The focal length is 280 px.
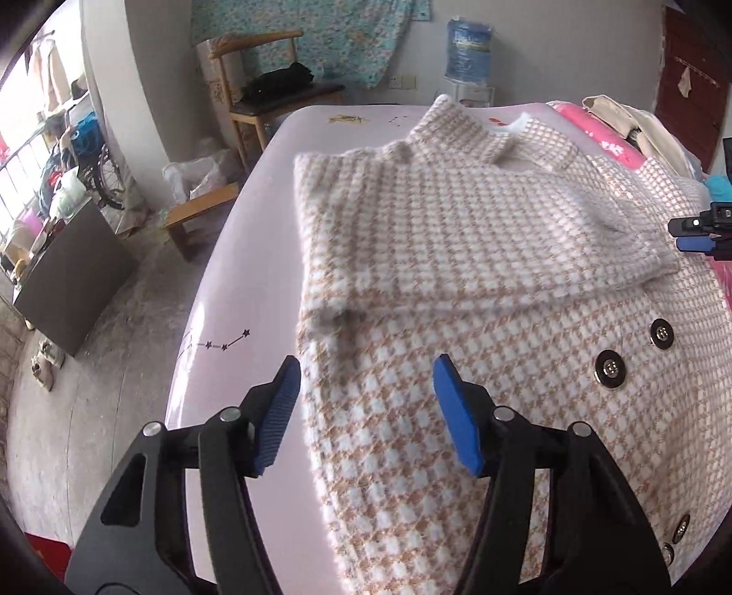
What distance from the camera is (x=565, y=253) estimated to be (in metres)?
0.164

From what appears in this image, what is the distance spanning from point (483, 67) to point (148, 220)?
193.8 centimetres

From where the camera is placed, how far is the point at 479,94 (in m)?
1.139

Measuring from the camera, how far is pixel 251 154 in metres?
1.171

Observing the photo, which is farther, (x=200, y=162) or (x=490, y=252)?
(x=200, y=162)

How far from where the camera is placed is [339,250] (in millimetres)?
175

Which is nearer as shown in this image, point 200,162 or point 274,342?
point 274,342

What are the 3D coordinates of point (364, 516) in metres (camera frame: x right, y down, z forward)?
(-0.002, 0.101, 0.097)

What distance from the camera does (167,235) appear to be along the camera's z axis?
1004 millimetres

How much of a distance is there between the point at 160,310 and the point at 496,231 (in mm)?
1000

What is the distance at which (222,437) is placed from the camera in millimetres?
63

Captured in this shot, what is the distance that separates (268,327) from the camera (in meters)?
0.170

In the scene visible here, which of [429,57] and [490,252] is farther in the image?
[429,57]

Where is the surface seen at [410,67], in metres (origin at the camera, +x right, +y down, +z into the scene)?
(0.242, -1.278, 1.206)

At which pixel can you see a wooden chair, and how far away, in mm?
(306,94), 812 mm

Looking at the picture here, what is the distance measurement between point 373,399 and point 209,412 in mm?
99

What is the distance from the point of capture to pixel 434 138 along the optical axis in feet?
0.907

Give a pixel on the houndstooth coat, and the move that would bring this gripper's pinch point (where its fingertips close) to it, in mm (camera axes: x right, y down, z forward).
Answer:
[481, 284], offset (68, -40, 28)

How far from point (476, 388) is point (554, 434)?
0.108ft
